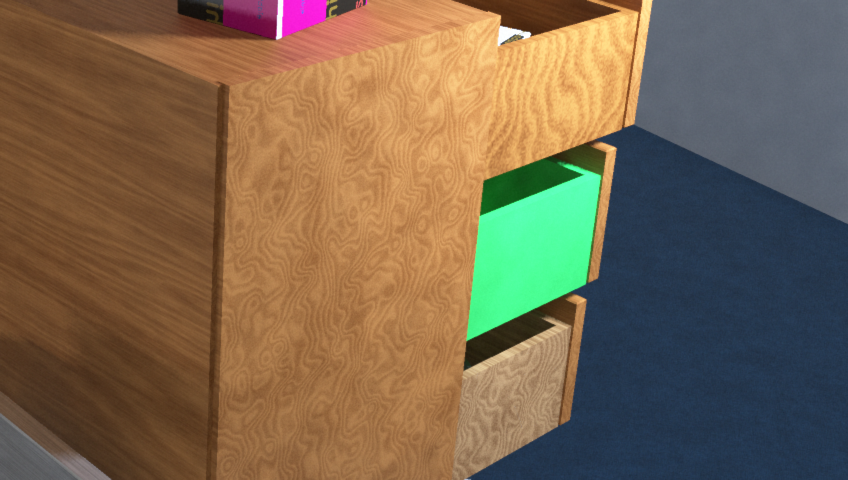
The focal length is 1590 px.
### checking depth order, the spot at (x=493, y=192) or the spot at (x=635, y=260) nearer the camera? Use a full sentence.
Out of the spot at (x=493, y=192) and the spot at (x=635, y=260), closest to the camera is the spot at (x=493, y=192).

### checking depth order, the spot at (x=218, y=124) or the spot at (x=723, y=304) nearer the camera? Use a full sentence.
Out of the spot at (x=218, y=124) and the spot at (x=723, y=304), closest to the camera is the spot at (x=218, y=124).

### checking depth order, the spot at (x=413, y=115) or the spot at (x=574, y=165) nearer the camera? Use a full sentence.
Out of the spot at (x=413, y=115) and the spot at (x=574, y=165), closest to the camera is the spot at (x=413, y=115).

### what depth is the spot at (x=109, y=366) at
[inches] A rough figure will do. Use a full sentence.
The spot at (x=109, y=366) lies at roughly 36 inches from the camera.

### Give me the direct distance from the spot at (x=723, y=304) to the spot at (x=635, y=260). [inches] A rough figure will do. Use a full sentence.
The straight-line distance between the spot at (x=723, y=304) and the spot at (x=635, y=260) is 10 inches.

### Measure how far the spot at (x=109, y=366) and the spot at (x=218, y=124) are from each other. [inches] A rough figure will do. Use a full sentence.
From the spot at (x=109, y=366) to the spot at (x=218, y=124) it is 8 inches.

